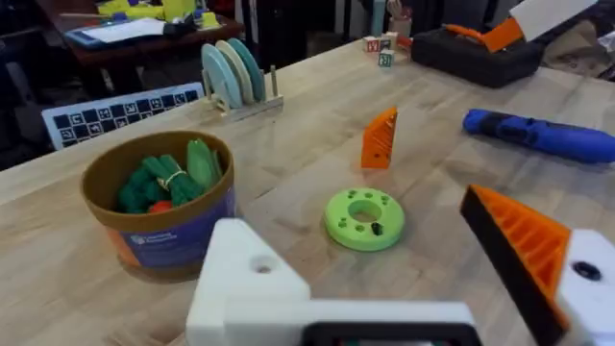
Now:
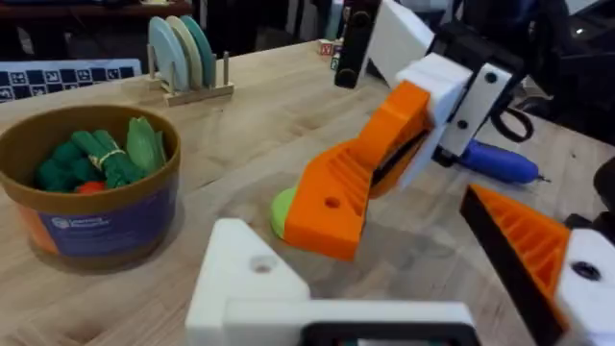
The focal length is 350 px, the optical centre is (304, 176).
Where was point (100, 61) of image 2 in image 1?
[168, 89]
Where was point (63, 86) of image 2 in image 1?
[140, 116]
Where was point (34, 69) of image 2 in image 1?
[115, 104]
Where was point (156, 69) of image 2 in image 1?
[211, 91]
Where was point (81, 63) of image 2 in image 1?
[153, 93]
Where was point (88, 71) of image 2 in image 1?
[159, 99]
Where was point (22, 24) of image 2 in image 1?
[103, 65]
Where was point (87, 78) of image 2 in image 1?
[159, 105]
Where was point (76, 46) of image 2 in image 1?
[148, 78]
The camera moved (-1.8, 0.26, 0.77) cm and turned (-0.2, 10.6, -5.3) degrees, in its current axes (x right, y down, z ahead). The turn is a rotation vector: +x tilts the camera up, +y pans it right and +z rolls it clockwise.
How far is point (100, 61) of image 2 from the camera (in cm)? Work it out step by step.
Same point in image 1: (168, 89)
Lens distortion: small
Without the rotation = (168, 89) rotated by (0.2, -10.6, 5.3) degrees = (97, 63)
Shift in x = 97 − 100 = -3 px, too small to triangulate
Depth ≈ 138.5 cm
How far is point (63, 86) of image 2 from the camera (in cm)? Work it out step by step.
Same point in image 1: (140, 116)
Lens distortion: small
Without the rotation = (140, 116) rotated by (0.2, -10.6, 5.3) degrees = (60, 88)
Shift in x = 60 − 63 = -3 px, too small to triangulate
Depth ≈ 135.0 cm
